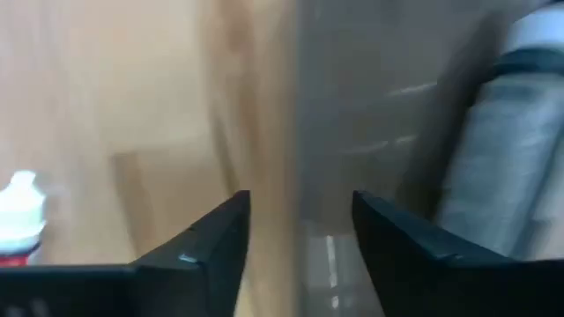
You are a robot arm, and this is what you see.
Looking at the image, how far left or right of the fingertips is the white cap at pixel (538, 31)?
A. 88 mm to the right
B. 88 mm to the left
A
Looking at the image, how far left or right of the fingertips is the bottle at pixel (22, 198)?
A. 104 mm to the left
B. 104 mm to the right
A
What's the depth to the white cap at pixel (538, 31)?
A. 39 mm
B. 65 mm
C. 184 mm
D. 110 mm
D
